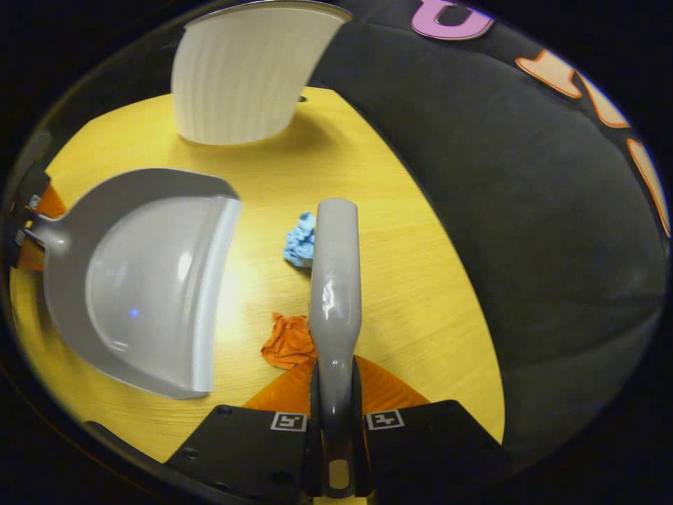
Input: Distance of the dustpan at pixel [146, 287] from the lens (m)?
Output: 0.179 m
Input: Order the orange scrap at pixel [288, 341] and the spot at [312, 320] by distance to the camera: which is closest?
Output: The spot at [312, 320]
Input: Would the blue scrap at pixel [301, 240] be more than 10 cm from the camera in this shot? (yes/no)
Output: Yes
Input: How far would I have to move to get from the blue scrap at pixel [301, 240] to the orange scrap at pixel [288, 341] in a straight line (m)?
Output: 0.108 m
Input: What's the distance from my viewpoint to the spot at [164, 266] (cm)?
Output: 19.6 cm
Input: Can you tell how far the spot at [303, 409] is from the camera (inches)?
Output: 2.8 in
